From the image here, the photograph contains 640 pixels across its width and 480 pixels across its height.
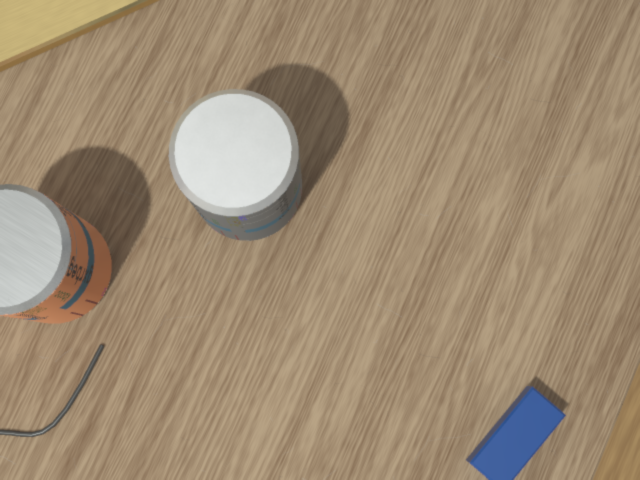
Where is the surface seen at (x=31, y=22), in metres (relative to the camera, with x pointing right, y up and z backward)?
(-0.198, 0.149, -0.631)

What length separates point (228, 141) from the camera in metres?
0.519

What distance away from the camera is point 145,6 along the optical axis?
64.3 centimetres

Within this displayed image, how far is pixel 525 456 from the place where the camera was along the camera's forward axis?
1.914 ft

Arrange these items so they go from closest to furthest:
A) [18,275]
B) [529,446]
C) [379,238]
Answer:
[18,275]
[529,446]
[379,238]

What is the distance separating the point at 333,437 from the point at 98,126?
0.870 ft

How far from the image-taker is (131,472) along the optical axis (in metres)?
0.601

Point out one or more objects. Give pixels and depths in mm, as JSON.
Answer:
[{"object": "block", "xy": [516, 436], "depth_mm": 585}]

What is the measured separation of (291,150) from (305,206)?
111 millimetres

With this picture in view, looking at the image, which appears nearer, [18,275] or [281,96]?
[18,275]

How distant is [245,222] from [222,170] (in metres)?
0.040

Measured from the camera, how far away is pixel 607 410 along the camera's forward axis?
1.990 feet

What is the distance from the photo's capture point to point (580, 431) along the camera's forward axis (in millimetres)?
605

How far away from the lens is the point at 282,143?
1.702ft

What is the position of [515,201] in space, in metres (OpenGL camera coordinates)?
(0.133, 0.026, -0.626)

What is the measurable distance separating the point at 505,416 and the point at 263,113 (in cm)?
25.1

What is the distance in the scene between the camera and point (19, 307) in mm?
508

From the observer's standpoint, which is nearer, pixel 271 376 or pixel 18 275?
pixel 18 275
